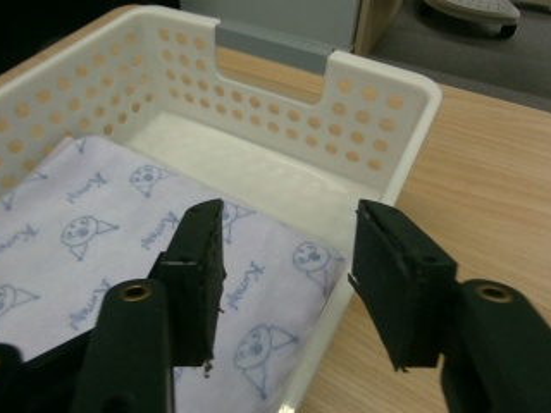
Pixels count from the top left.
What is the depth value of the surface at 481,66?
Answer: Approximately 1382 millimeters
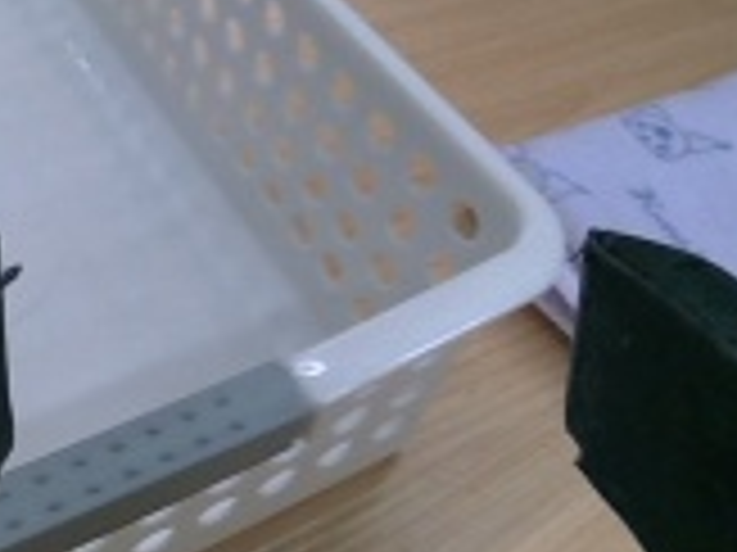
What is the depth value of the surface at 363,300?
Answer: Approximately 246 millimeters
